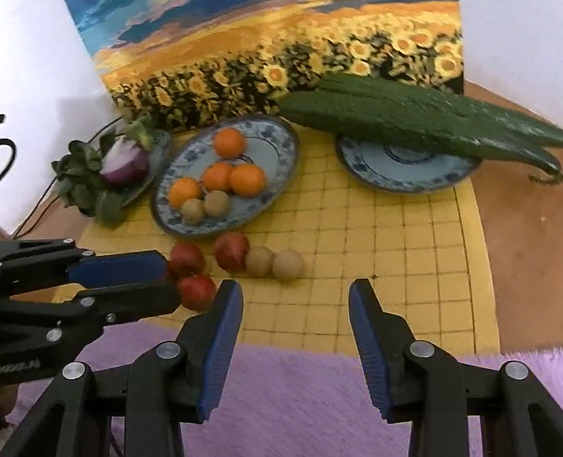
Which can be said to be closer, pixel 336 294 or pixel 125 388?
pixel 125 388

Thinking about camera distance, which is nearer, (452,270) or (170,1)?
(452,270)

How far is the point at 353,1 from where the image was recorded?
0.865 feet

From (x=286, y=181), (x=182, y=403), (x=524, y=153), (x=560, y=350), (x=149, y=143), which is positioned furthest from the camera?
(x=149, y=143)

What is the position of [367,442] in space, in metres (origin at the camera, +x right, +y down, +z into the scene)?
(0.049, 0.130, 0.160)

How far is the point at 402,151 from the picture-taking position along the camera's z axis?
28.7 centimetres

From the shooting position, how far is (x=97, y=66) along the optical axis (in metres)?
0.391

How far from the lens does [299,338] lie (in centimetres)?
22.3

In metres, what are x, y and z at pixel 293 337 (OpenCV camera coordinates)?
(0.008, 0.079, 0.225)

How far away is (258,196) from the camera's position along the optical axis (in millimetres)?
309

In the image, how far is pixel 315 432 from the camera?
0.173 metres

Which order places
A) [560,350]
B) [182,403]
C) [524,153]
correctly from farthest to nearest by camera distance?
[524,153]
[560,350]
[182,403]

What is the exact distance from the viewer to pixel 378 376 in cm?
7.6

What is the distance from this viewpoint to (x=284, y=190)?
31.3 cm

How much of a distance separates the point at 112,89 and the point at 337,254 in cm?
42.1

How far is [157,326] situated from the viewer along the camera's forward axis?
26.0cm

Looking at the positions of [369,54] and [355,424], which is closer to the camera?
[355,424]

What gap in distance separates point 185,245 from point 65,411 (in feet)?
0.738

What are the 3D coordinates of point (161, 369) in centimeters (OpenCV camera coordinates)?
(-3.0, 3.5, 7.2)

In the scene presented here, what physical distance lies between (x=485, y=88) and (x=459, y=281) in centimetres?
25.1

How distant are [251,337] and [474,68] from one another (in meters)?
0.363

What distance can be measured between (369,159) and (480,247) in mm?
133

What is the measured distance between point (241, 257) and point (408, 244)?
13.1cm
